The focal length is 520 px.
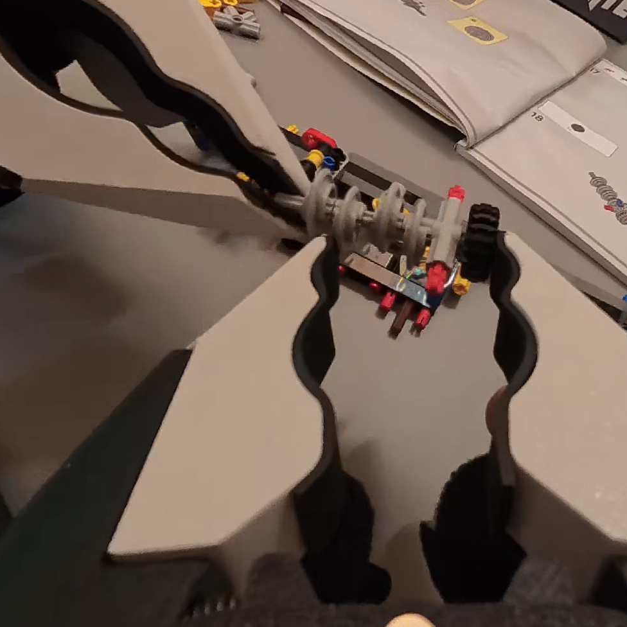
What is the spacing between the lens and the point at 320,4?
298 millimetres

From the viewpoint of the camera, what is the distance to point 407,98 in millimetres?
278

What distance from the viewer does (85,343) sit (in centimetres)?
19.3

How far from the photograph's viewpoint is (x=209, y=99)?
0.429 feet

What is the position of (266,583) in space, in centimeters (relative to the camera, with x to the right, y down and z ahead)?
(-0.4, 3.0, 6.2)

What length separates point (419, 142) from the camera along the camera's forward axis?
0.891ft

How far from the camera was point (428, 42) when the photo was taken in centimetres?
29.3

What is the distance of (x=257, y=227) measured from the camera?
5.69 inches

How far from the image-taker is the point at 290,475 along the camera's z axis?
0.074 meters

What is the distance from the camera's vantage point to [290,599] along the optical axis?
60 mm
